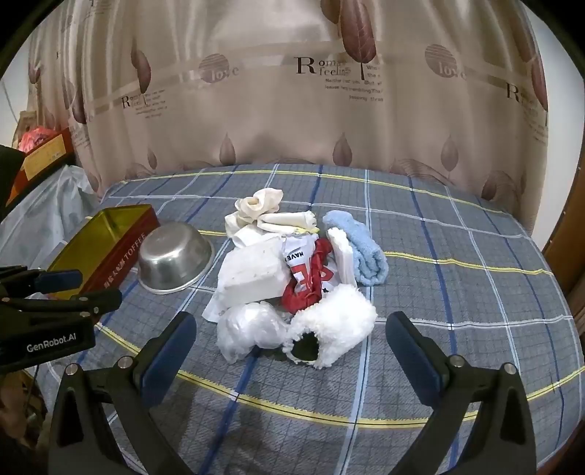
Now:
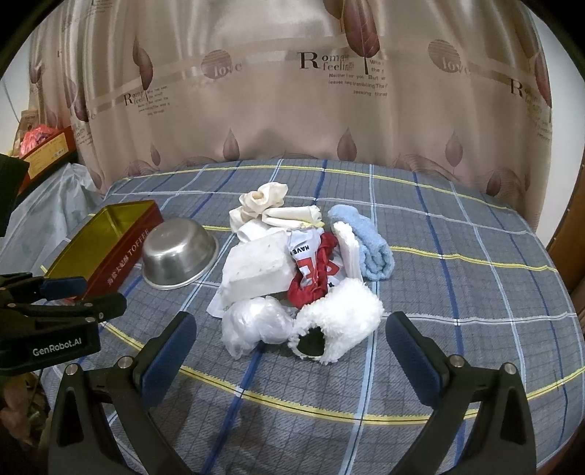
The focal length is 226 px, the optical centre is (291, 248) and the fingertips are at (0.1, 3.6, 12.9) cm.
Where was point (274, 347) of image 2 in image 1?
[268, 352]
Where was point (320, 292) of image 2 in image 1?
[314, 298]
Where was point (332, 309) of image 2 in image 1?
[325, 314]
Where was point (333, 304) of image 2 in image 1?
[327, 309]
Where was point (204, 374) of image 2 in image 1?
[200, 378]
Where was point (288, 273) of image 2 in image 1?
[283, 279]
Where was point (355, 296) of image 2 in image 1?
[348, 301]
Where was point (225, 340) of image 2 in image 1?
[220, 345]
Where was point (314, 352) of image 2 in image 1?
[308, 357]
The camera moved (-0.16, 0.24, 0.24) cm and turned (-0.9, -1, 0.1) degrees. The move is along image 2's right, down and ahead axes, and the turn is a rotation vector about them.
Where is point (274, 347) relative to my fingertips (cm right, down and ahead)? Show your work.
In image 1: (268, 352)
Lens distortion: small
Without the rotation = (268, 352) rotated by (0.9, 1, -0.1) degrees = (272, 348)
Disparity in x = 272 - 274 = -2 px, too small to triangulate
Depth by eye ~ 19.5 cm
Right of the camera ~ -1.6 cm
Down from the camera ~ 9.3 cm
Offset = (right, down, depth) - fingertips = (-1.6, 9.3, 19.5) - (0.1, 3.6, 12.9) = (-1.7, 5.7, 6.6) cm
Between the fingers? no
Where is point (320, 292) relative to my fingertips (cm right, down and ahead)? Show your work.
In image 1: (314, 298)
Lens distortion: small
Without the rotation = (314, 298) rotated by (0.9, 1, -0.1) degrees = (318, 294)
Disparity in x = 318 - 320 = -2 px, too small to triangulate
Depth by eye ~ 19.1 cm
Right of the camera ~ 2.5 cm
Down from the camera ~ 3.9 cm
Offset = (right, down, depth) - fingertips = (2.5, 3.9, 19.1) - (0.1, 3.6, 12.9) = (2.4, 0.3, 6.2) cm
Between the fingers? no
